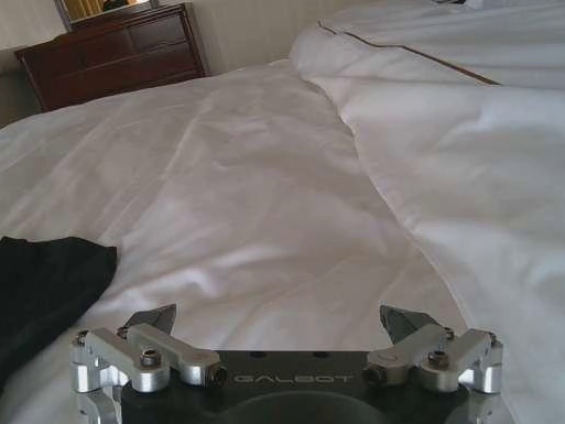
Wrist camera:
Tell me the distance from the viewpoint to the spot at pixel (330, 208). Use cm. ~44.7 centimetres
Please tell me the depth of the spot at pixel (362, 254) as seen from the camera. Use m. ~0.373 metres
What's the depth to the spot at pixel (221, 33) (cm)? ~318.1 centimetres
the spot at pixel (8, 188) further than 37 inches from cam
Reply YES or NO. NO
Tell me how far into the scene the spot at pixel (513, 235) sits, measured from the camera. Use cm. ~28.5 centimetres
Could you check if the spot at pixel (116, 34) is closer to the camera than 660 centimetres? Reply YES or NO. YES
